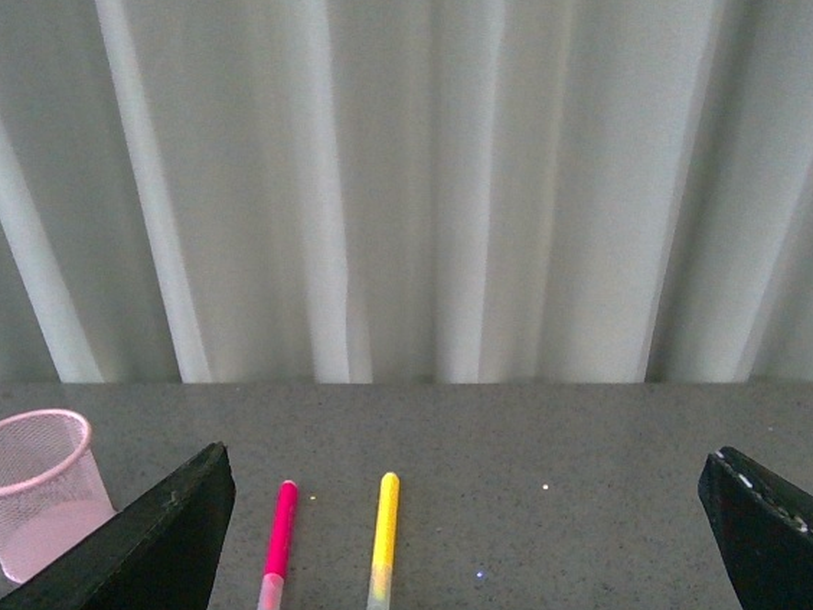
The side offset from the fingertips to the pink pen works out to 11 cm to the left.
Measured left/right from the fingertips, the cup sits 25 cm to the left.
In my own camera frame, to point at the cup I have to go down.
